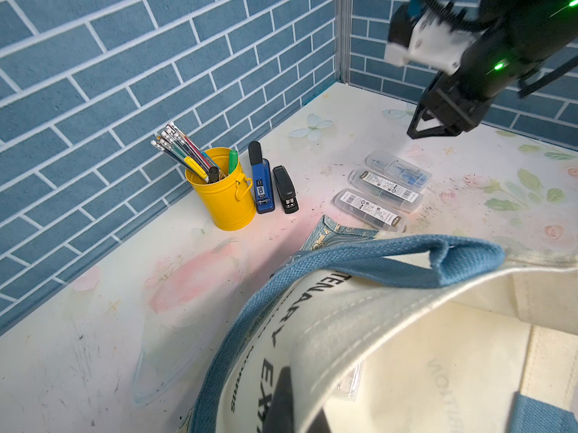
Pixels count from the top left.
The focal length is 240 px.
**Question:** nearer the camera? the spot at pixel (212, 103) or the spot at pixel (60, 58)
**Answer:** the spot at pixel (60, 58)

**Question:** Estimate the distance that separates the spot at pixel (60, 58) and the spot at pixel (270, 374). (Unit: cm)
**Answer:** 49.6 cm

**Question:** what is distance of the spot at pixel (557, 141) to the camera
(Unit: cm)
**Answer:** 52.5 cm

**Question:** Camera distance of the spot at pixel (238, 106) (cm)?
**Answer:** 59.6 cm

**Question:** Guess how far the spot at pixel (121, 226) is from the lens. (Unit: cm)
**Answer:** 52.3 cm

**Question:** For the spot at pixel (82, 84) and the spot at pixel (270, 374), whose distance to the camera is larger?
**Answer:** the spot at pixel (82, 84)

